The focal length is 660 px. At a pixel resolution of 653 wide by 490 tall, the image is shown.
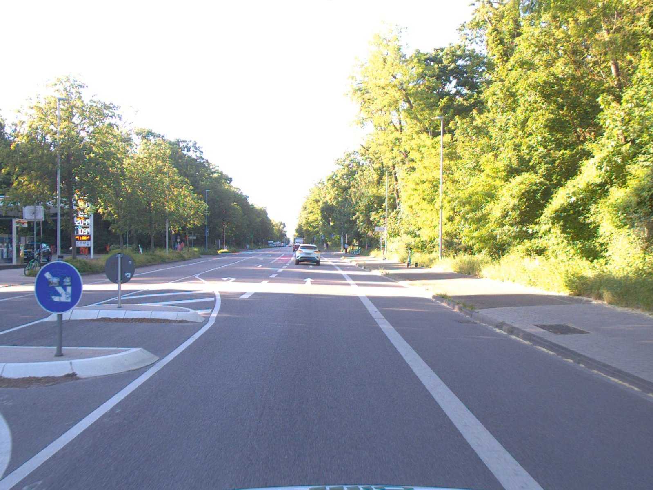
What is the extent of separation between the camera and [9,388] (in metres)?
7.16

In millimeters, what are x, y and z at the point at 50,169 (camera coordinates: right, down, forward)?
(-13705, -3584, 32746)

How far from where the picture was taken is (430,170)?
42.9m

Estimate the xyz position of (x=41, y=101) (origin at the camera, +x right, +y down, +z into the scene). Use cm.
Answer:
(-1506, -719, 3472)

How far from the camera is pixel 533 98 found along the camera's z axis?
29.1m

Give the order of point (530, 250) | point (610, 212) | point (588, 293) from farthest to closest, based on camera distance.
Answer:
point (530, 250), point (610, 212), point (588, 293)

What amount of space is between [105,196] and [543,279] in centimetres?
2648

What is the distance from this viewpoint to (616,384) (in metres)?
7.42

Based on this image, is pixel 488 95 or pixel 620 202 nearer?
pixel 620 202

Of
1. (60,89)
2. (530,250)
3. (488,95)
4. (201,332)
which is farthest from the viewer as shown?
(60,89)

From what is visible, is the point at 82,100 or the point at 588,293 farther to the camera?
the point at 82,100

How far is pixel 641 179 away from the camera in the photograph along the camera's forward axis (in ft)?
59.5

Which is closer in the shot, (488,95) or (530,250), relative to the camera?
(530,250)

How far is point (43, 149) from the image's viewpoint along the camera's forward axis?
36.3m

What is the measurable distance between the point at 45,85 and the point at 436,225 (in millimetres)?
24841

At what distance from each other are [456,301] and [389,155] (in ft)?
174

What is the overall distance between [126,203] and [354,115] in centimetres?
2263

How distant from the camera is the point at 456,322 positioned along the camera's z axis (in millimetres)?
13549

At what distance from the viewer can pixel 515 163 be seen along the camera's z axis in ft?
98.5

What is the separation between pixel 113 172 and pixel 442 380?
3331cm

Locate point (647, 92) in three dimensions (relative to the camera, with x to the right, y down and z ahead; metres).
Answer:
(12.60, -5.71, 25.85)

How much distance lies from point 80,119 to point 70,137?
140 inches

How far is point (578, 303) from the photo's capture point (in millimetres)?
15445
